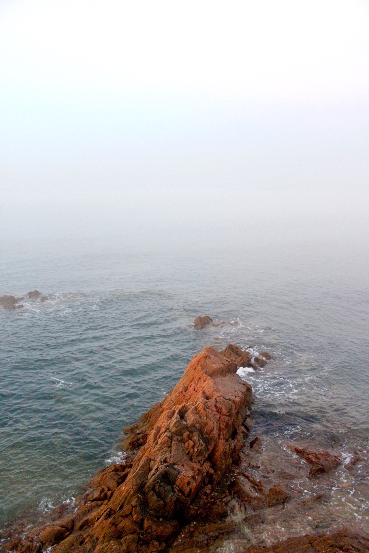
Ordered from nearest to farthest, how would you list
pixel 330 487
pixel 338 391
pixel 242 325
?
pixel 330 487 → pixel 338 391 → pixel 242 325

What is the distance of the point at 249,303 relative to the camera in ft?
245

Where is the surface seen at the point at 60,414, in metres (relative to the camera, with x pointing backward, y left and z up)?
(-36.62, 12.93, -14.34)

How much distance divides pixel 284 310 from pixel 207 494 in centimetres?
4995

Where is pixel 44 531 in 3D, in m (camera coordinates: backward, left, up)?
(-22.22, 8.83, -16.15)

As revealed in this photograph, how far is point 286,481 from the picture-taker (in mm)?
26203

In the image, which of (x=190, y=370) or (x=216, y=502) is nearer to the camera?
(x=216, y=502)

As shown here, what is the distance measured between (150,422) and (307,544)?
55.7 ft

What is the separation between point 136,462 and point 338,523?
1387 centimetres

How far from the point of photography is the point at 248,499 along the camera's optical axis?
24.0 meters

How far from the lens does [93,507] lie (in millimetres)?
23953

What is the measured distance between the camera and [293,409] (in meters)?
37.2

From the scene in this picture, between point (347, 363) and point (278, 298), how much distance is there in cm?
3072

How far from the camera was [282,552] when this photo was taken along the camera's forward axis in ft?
65.5

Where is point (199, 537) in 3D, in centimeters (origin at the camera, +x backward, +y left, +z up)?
(-2112, -87, -1567)

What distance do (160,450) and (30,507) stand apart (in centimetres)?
1012

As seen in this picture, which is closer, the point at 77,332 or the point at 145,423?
the point at 145,423

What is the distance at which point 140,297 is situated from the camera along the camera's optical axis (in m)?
78.1

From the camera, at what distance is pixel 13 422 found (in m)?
34.8

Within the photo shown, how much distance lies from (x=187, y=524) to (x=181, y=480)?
246 cm

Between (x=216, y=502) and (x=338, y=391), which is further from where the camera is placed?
(x=338, y=391)

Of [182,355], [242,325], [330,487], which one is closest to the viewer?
[330,487]

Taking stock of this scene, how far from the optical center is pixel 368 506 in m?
23.9
